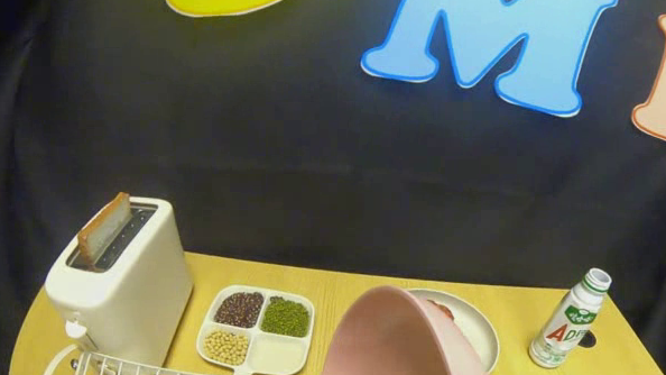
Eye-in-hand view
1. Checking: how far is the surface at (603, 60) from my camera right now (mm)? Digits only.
448
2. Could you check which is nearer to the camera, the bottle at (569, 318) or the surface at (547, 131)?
bottle at (569, 318)
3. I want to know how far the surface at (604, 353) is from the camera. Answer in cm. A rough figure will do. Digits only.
42
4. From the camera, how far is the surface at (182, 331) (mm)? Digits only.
480
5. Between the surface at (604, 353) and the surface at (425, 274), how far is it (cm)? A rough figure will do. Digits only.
37
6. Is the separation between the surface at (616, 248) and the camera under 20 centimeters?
No.
